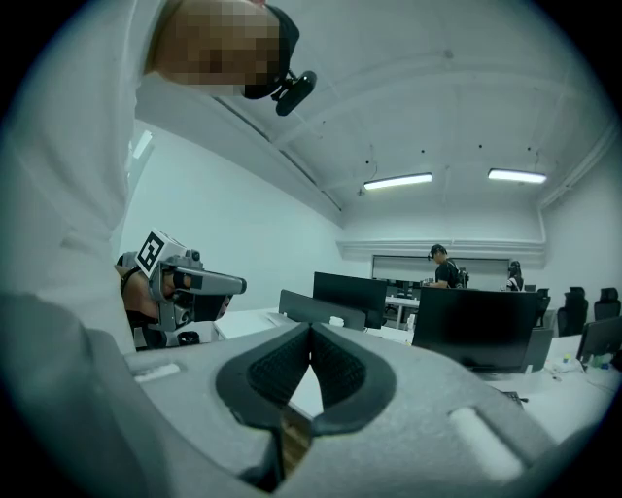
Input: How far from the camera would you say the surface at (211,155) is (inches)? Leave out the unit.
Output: 60
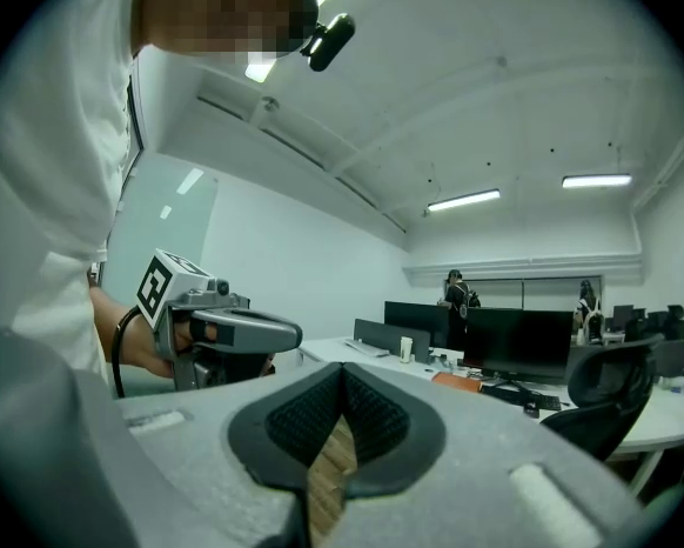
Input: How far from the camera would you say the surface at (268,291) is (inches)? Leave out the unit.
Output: 82
